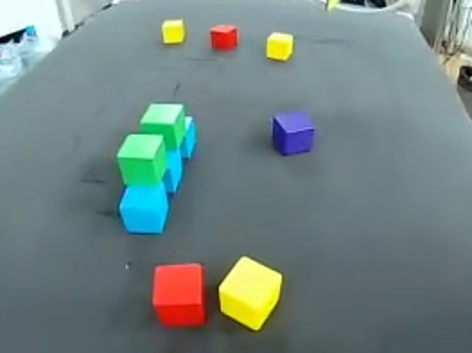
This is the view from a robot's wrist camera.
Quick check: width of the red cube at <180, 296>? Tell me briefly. Side to side, the width of the red cube at <180, 296> is about 3.2 centimetres.
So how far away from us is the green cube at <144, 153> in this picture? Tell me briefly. The estimated depth of the green cube at <144, 153> from the camera is 27.4 centimetres.
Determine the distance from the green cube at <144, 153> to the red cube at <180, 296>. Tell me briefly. The distance from the green cube at <144, 153> to the red cube at <180, 296> is 11.3 centimetres.
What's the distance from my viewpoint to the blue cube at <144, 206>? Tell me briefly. Along the camera's viewing axis, the blue cube at <144, 206> is 28.1 centimetres out.
